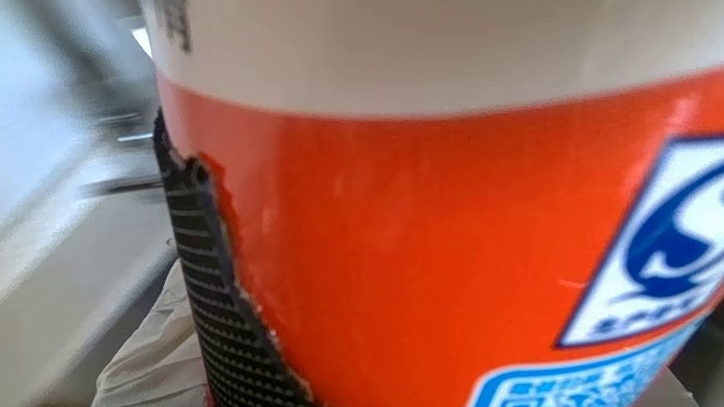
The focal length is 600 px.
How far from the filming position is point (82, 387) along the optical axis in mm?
455

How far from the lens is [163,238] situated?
0.515 metres

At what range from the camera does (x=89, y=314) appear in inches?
19.04

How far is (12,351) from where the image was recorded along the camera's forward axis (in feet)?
1.546

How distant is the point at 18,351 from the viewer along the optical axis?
47.1cm
